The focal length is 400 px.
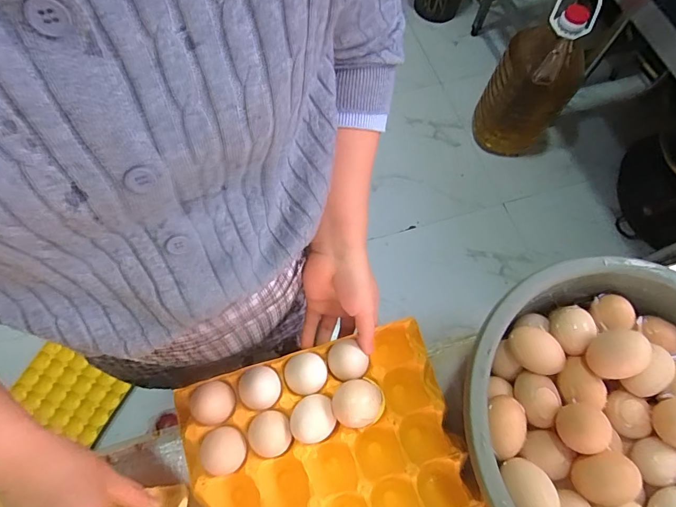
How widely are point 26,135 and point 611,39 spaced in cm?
152.6

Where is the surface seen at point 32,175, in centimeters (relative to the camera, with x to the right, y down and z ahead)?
(-13.6, -3.4, 17.6)

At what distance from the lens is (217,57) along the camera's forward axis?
0.631 feet

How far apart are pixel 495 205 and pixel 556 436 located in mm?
1067

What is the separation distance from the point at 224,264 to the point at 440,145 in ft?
4.307

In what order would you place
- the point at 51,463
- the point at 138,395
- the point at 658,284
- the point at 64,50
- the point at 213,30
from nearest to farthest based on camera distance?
the point at 64,50, the point at 213,30, the point at 51,463, the point at 658,284, the point at 138,395

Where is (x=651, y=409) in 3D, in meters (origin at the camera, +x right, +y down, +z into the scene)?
(0.304, 0.153, 0.392)

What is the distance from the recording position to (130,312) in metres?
0.270

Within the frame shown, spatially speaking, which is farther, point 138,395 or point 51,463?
point 138,395

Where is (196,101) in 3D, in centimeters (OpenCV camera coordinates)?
(-7.0, -7.4, 19.6)

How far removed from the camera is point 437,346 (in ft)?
1.564

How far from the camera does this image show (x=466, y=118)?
1488mm

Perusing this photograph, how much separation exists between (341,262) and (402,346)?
0.131 meters

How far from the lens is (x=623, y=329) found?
403 millimetres

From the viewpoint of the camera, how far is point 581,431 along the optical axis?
35.0 centimetres

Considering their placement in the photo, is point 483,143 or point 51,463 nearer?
point 51,463

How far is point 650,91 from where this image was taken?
151.4cm

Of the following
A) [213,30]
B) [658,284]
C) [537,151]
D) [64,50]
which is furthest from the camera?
[537,151]

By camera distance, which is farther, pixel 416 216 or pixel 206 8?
pixel 416 216

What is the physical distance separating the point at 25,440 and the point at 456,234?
124.9cm

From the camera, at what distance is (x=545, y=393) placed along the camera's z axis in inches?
15.28

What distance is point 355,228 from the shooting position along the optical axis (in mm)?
385

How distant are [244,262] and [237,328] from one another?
0.104m
